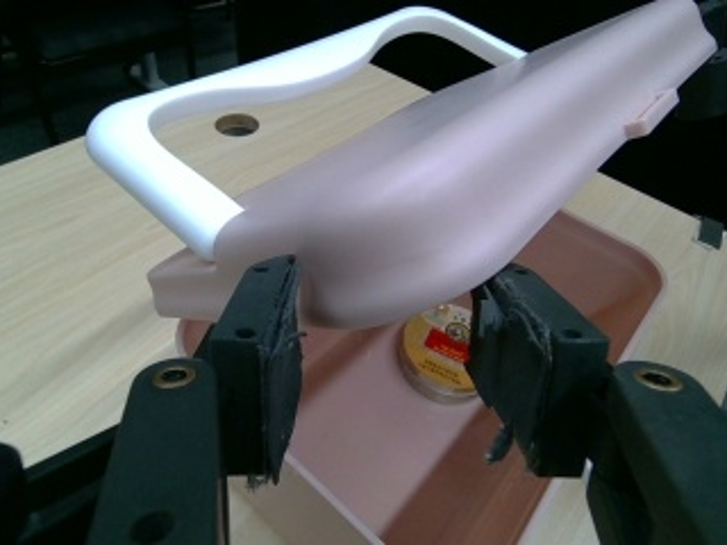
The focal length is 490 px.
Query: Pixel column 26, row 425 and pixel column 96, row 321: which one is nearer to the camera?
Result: Pixel column 26, row 425 is nearer the lens.
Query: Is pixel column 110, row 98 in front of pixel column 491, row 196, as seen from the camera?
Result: No
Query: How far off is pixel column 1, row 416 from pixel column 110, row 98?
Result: Best guess: 69.2 inches.
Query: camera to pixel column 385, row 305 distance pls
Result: 3.6 inches from the camera.
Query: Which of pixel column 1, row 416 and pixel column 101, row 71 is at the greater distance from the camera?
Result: Pixel column 101, row 71, it's more distant.
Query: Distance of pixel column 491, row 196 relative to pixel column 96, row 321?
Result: Roughly 13.3 inches.
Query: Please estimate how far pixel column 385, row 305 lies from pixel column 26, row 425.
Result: 11.9 inches or so.
